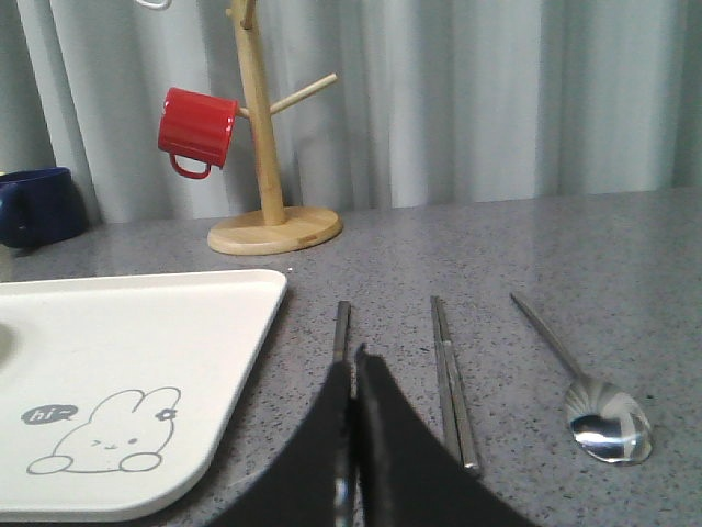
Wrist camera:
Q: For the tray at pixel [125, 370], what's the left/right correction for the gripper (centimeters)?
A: 14.8 to the left
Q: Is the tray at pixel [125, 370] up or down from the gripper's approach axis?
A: down
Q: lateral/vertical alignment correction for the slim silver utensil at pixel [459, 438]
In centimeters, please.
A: 5.1 to the right, 10.8 down
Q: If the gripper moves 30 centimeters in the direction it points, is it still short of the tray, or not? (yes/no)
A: No.
